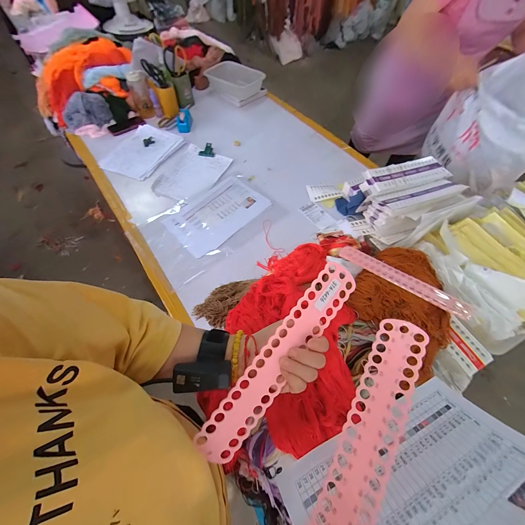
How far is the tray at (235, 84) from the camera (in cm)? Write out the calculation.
Edges: (204, 72), (265, 94)
True size ≈ 34.4 cm
Size in the image = √((265 - 204)² + (94 - 72)²) = 65 px
Focal length ≈ 240 px
Depth = focal length · true size / size in the image = 240 · 34.4 / 65 = 127.0 cm
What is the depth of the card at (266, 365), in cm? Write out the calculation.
Edges: (348, 270), (206, 459)
True size ≈ 31.0 cm
Size in the image = √((348 - 206)² + (459 - 270)²) = 236 px
Depth = focal length · true size / size in the image = 240 · 31.0 / 236 = 31.5 cm
